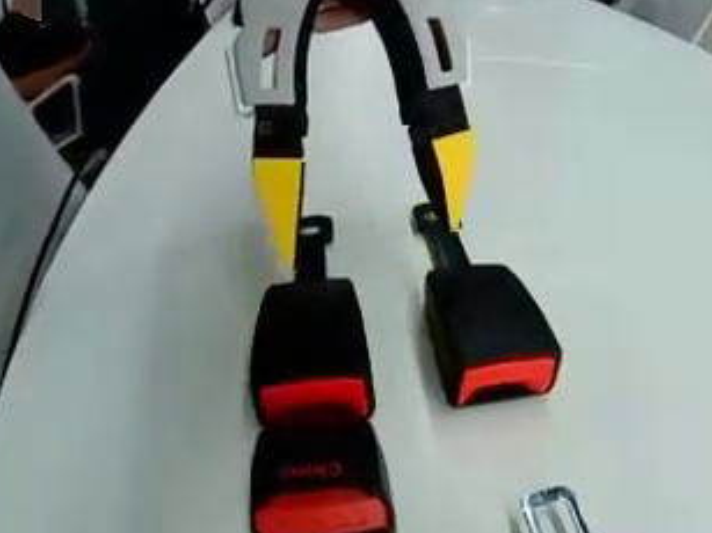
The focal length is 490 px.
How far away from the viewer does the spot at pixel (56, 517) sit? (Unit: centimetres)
16.8 centimetres.
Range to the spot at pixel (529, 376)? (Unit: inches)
7.7 inches.
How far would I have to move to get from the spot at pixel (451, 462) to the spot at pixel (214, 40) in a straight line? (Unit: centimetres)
85.0 centimetres.
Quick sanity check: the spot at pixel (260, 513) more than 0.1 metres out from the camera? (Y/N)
Y.
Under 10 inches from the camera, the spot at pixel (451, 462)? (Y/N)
Y.
